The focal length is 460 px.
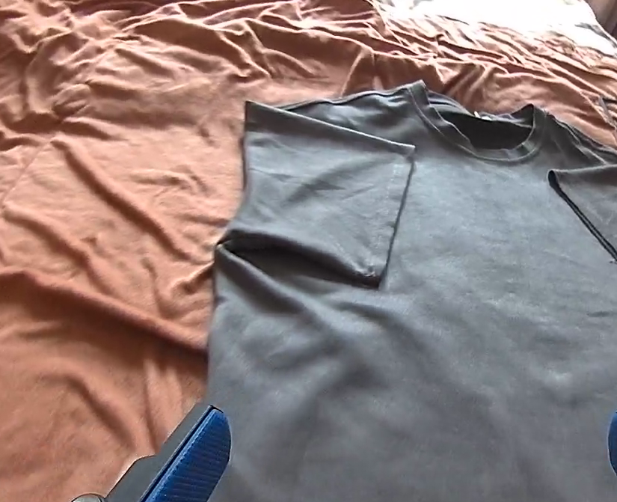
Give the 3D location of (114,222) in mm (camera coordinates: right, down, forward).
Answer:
(-181, -27, 395)

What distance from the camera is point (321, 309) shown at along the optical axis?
340 mm

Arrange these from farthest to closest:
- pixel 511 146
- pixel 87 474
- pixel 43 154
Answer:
pixel 511 146 → pixel 43 154 → pixel 87 474

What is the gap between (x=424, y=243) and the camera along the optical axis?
1.324 feet

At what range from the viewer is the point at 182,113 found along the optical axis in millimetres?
515

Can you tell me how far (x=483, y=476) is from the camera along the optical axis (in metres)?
0.257

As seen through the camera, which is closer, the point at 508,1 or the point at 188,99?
the point at 188,99

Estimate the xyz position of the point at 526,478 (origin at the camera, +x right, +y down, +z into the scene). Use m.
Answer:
(0.140, 0.154, 0.255)

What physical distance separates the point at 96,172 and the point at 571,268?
1.619 ft

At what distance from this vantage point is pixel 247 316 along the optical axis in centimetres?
32.9

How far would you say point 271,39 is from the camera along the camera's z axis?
60.3 cm

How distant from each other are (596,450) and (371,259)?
9.40 inches

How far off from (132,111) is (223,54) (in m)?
0.150

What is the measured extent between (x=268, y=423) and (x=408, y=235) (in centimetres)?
21.7

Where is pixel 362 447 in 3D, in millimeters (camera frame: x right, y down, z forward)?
(30, 123, 269)

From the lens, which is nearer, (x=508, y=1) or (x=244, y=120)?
(x=244, y=120)

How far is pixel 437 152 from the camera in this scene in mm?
504

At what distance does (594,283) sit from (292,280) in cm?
29.5

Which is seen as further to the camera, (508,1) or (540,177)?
(508,1)

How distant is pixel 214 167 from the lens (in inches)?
18.24

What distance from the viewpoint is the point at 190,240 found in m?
0.389

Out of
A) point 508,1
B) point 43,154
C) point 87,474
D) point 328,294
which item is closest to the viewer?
point 87,474

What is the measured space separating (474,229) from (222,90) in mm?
343
